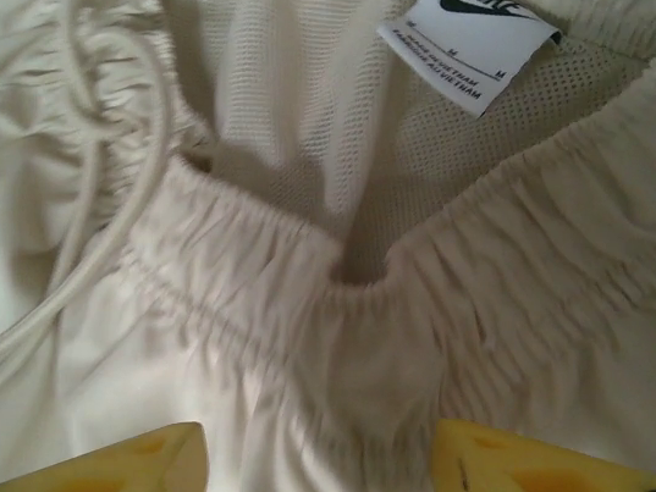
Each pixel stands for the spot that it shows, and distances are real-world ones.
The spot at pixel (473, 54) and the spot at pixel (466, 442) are 94 mm apart.
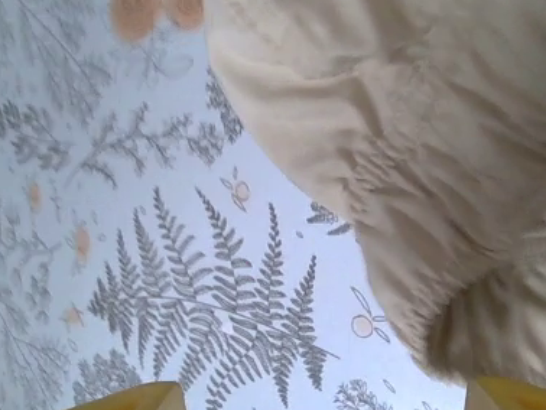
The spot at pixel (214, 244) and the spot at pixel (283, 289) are 42 mm apart.
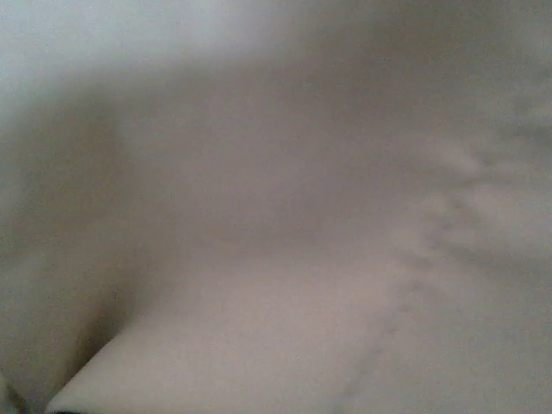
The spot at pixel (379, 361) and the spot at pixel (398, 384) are 14 mm apart.
